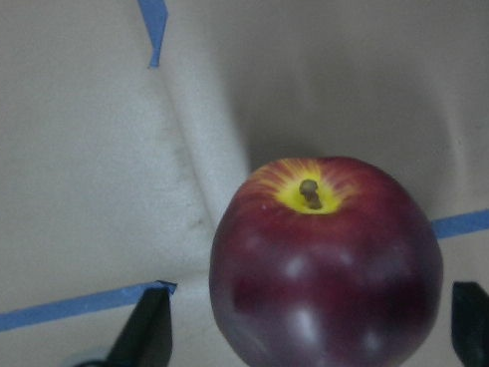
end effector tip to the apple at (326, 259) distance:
2.9 cm
